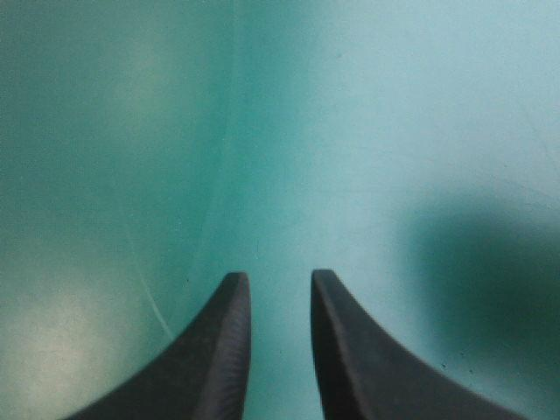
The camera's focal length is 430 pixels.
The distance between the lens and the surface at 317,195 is 11.1 in.
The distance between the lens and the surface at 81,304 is 10.0 in.
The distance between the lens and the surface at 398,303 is 10.4 in.
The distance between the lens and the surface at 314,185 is 11.2 in.
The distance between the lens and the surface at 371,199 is 11.2 in.
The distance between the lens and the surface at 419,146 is 11.7 in.
